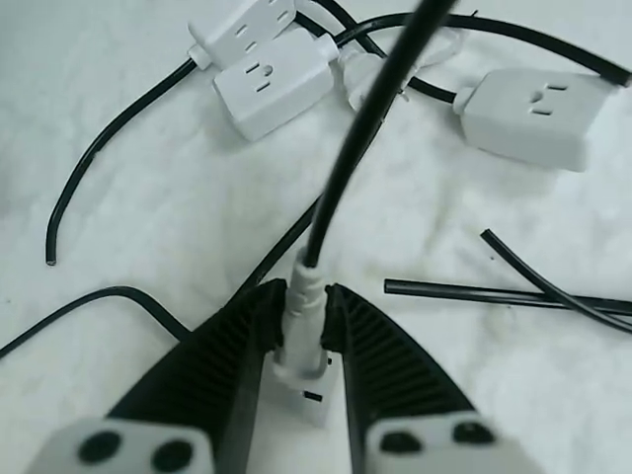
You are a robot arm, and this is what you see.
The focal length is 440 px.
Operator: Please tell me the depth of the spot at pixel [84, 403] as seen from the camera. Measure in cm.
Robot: ~18.1 centimetres
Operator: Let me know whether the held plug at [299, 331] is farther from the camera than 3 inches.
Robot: yes
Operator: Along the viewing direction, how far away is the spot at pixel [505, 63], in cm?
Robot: ~19.7 centimetres
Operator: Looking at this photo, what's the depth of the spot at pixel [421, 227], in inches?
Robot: ~7.0 inches
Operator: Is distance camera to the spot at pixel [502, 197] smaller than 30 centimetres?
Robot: yes
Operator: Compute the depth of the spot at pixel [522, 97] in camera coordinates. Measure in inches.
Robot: ~6.5 inches
